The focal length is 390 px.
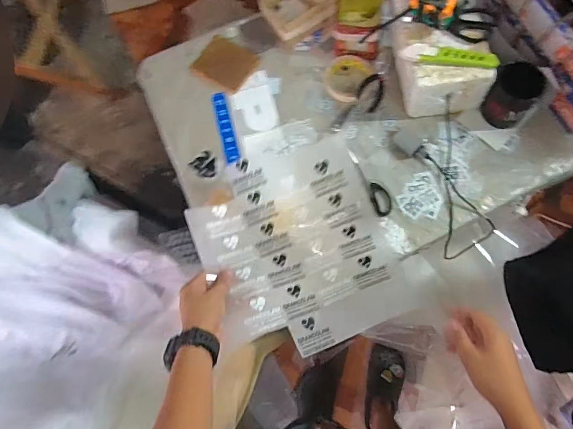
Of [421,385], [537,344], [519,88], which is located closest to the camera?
[537,344]

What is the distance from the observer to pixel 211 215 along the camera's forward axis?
66.8cm

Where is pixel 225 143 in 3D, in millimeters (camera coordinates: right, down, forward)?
(-109, -137, 762)

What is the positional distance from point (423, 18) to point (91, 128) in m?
1.470

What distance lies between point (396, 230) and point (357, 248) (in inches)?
3.27

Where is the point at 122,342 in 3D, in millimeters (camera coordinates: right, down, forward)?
(-371, 298, 985)

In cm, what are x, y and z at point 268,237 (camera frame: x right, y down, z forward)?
(-2.6, 3.8, 66.5)

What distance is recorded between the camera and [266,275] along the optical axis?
63.9 centimetres

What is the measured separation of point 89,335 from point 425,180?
2.620ft

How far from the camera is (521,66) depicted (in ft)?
1.913

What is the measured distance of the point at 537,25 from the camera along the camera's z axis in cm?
60.4

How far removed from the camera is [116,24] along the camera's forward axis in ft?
6.114

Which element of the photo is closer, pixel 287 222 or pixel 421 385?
pixel 287 222

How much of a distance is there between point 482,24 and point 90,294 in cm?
93.9

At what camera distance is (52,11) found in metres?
1.703

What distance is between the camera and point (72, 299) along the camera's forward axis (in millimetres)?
883

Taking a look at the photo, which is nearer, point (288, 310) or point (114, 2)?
point (288, 310)

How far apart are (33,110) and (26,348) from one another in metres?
1.178

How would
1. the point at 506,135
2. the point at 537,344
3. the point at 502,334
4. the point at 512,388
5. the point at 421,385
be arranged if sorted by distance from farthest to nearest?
the point at 421,385, the point at 506,135, the point at 537,344, the point at 502,334, the point at 512,388

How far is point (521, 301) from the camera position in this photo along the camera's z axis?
1.708 ft

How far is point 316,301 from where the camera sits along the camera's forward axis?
63.1 cm

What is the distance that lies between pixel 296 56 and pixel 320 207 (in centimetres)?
35.8

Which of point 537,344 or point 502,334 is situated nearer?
point 502,334
